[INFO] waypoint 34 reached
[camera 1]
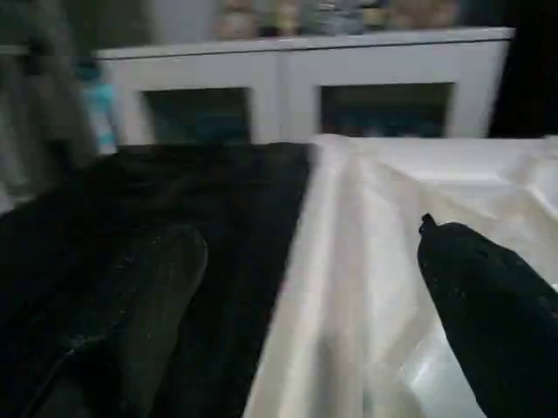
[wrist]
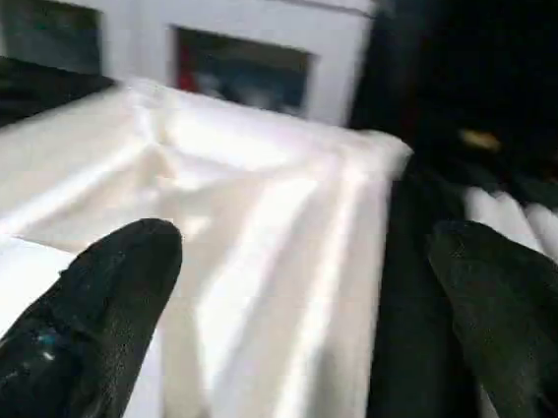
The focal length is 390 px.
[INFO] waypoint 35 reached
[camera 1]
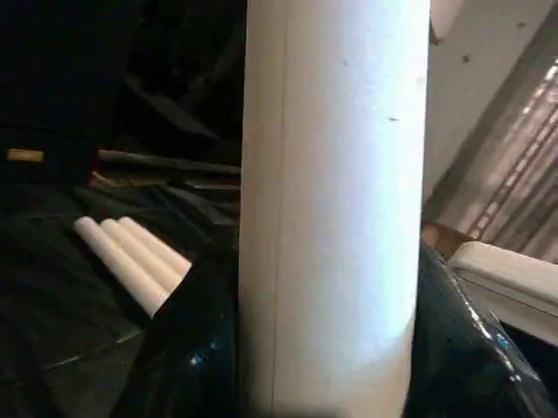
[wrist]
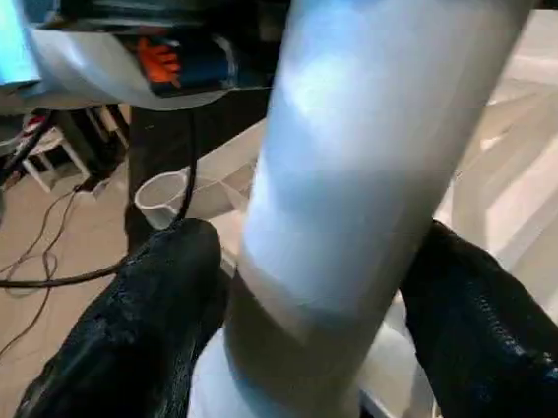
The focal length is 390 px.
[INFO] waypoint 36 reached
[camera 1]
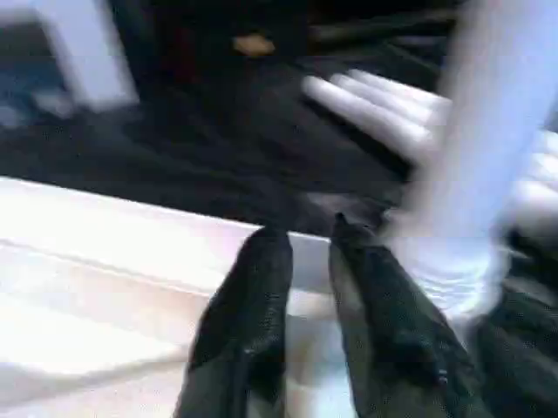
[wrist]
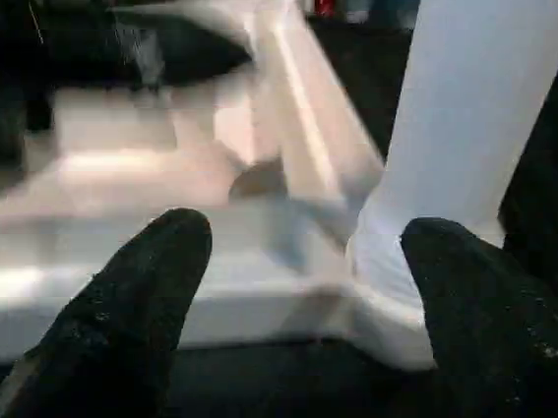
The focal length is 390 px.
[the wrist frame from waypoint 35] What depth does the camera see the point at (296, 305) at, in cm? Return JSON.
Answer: {"value_cm": 8.0}
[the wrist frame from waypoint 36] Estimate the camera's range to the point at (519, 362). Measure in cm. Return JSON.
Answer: {"value_cm": 6.7}
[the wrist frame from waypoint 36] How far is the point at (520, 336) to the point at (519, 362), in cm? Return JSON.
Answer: {"value_cm": 0.4}
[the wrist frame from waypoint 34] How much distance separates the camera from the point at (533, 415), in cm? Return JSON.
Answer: {"value_cm": 6.8}
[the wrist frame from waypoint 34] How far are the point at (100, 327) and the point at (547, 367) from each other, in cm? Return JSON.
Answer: {"value_cm": 7.5}
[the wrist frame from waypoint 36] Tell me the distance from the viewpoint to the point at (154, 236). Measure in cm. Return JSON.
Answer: {"value_cm": 8.3}
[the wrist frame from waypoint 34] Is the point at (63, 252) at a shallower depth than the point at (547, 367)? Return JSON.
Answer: {"value": false}
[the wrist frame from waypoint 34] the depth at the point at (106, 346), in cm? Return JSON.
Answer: {"value_cm": 6.7}
